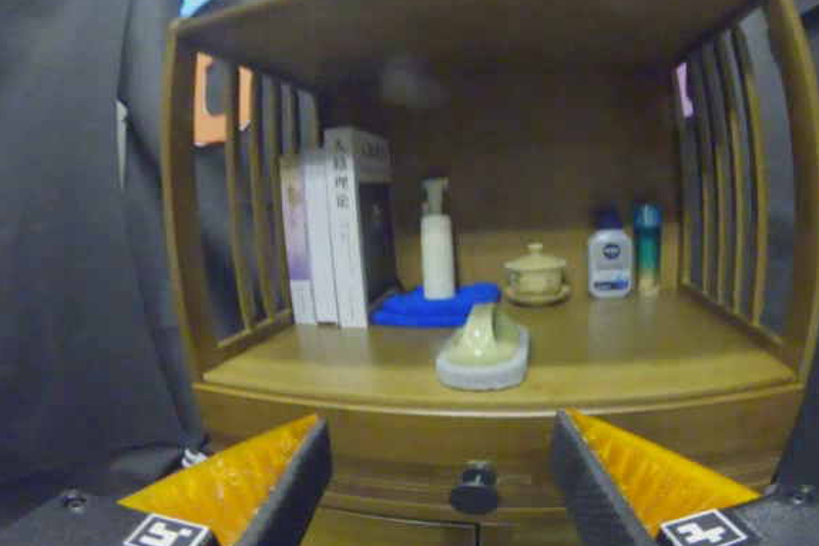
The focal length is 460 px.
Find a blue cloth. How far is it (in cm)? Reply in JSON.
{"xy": [426, 311], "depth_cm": 54.8}
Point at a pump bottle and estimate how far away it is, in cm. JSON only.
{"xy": [437, 241], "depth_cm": 63.0}
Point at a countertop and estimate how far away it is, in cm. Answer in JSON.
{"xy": [643, 362], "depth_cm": 36.9}
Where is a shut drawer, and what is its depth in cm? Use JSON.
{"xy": [429, 483], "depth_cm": 32.3}
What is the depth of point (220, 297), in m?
1.05
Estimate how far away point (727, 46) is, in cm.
38.1
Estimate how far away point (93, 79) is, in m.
0.89
